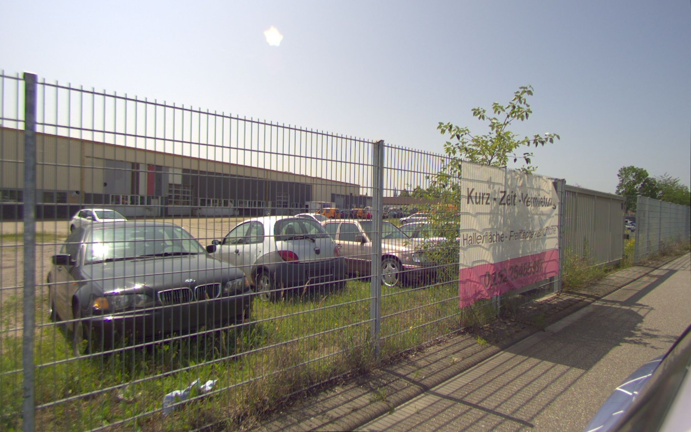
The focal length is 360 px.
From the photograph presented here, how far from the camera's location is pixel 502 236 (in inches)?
195

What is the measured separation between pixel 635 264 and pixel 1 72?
45.0ft

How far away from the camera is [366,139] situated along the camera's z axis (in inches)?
128

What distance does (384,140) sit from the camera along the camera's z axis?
3350mm

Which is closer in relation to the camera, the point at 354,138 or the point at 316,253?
the point at 354,138

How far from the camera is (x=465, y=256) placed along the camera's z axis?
14.3 feet

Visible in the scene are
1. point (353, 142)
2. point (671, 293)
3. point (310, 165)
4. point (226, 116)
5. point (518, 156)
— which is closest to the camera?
point (226, 116)

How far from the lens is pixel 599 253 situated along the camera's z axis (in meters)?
9.21

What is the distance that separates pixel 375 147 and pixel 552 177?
460 centimetres

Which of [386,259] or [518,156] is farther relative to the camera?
[386,259]

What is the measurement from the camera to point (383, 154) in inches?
131

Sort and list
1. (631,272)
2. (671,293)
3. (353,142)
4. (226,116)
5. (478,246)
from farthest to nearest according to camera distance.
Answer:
(631,272), (671,293), (478,246), (353,142), (226,116)

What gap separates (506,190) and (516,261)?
1.11m

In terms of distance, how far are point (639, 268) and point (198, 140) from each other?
39.3ft

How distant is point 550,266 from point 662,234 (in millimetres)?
11265

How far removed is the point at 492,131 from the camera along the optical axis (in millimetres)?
5734

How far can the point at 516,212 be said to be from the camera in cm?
519

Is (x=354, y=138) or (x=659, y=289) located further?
(x=659, y=289)

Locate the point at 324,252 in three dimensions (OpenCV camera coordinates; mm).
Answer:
(-285, 666, 6004)

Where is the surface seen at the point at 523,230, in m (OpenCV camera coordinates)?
(2.75, 0.28, 5.38)

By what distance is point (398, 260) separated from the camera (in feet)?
22.6

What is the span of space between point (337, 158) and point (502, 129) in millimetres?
3734

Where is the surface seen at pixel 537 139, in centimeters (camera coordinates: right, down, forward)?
(303, -107, 550)
